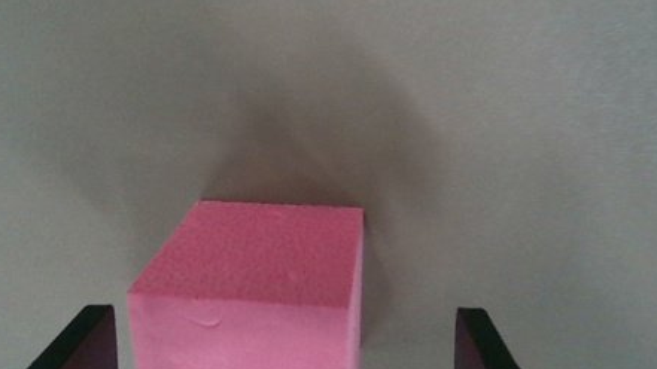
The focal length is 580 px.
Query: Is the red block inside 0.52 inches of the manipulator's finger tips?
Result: no
